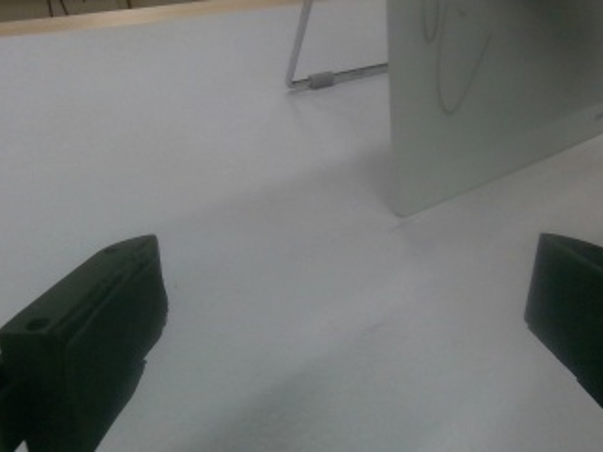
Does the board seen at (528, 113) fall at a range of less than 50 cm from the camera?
yes
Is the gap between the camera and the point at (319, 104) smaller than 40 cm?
yes
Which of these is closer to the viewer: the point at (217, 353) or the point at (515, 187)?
point at (217, 353)
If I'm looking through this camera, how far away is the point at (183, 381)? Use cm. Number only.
14.2
